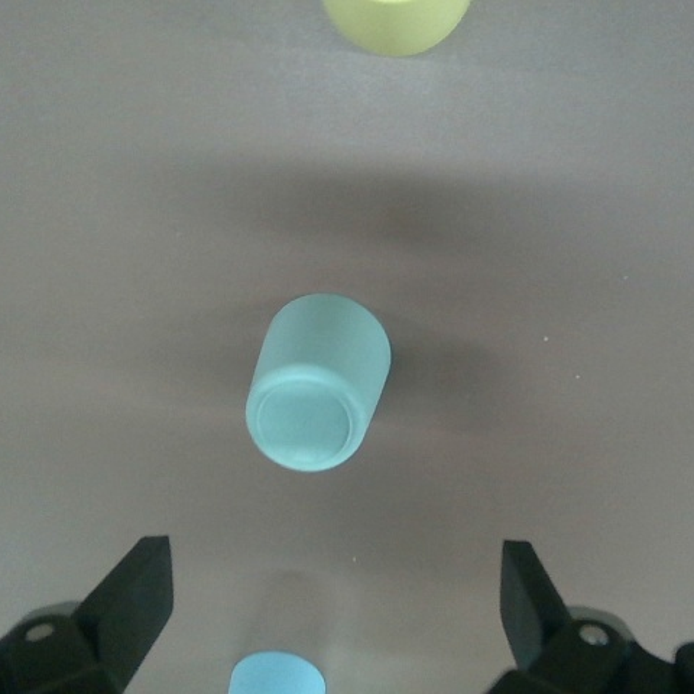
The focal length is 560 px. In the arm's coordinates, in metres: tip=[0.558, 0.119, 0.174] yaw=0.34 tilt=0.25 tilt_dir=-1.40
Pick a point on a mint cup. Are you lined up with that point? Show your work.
Mint cup: at (320, 379)
Going straight down, the gripper lands at: (362, 402)
Error right in the picture: about -0.019 m
Error up in the picture: about 0.013 m
Picture right, in the arm's axes = (cos(yaw), sin(yaw)) = (cos(0.34), sin(0.34)) = (0.943, 0.333)
Picture up, in the arm's axes = (-sin(yaw), cos(yaw)) = (-0.333, 0.943)
Move = error right * picture right + error up * picture up = -0.019 * (0.943, 0.333) + 0.013 * (-0.333, 0.943) = (-0.022, 0.006) m
Goal = tip + move = (0.558, 0.119) + (-0.022, 0.006) = (0.536, 0.125) m
Length of the move = sqrt((-0.022)^2 + 0.006^2) = 0.023 m
Lined up (within 0.02 m)? 0.023 >= 0.02, so no
